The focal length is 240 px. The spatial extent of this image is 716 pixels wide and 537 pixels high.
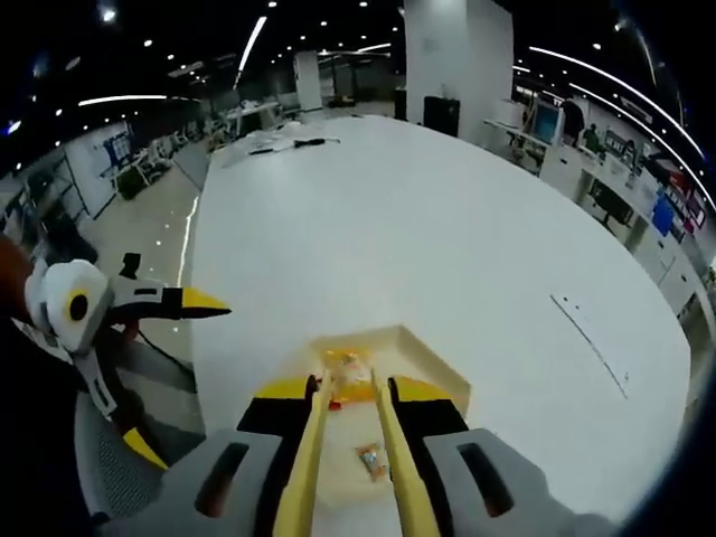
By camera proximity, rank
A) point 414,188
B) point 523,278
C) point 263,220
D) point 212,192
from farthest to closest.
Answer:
point 212,192, point 414,188, point 263,220, point 523,278

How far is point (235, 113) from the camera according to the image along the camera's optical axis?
148.09 inches

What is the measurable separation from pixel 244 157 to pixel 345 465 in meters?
1.137

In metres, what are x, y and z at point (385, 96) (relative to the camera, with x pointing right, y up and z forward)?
(0.736, 4.185, 4.426)

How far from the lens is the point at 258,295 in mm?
356

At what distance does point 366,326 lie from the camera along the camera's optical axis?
311mm

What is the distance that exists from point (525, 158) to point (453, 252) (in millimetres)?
2980

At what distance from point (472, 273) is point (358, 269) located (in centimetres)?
19.4

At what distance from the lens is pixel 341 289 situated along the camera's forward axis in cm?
35.8

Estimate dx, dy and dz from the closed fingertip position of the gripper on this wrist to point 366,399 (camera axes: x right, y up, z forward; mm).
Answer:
(2, -84, 106)

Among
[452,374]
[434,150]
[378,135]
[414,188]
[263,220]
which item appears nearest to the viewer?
[452,374]

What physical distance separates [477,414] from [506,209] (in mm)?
508

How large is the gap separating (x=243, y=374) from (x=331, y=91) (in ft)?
20.450

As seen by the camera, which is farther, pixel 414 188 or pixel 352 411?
pixel 414 188

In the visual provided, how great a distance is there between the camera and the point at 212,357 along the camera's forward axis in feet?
0.917

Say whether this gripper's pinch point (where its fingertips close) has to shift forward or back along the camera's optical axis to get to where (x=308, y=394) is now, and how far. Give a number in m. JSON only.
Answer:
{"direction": "back", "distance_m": 0.048}

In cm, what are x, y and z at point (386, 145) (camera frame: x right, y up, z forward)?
(13.1, 52.1, 86.1)

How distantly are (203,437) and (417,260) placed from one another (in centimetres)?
43.6

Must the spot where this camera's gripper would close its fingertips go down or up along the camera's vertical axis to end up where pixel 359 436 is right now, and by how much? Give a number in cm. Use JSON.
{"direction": "down", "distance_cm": 11.8}

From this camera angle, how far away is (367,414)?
225 mm

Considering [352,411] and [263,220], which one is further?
[263,220]

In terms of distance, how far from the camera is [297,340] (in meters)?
0.300

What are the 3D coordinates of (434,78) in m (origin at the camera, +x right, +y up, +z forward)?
(0.927, 2.249, 1.922)

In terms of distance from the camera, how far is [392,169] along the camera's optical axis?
670 mm

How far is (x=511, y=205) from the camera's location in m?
0.524

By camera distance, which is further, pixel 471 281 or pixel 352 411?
pixel 471 281

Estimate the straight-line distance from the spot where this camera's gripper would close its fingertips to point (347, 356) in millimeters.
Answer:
139
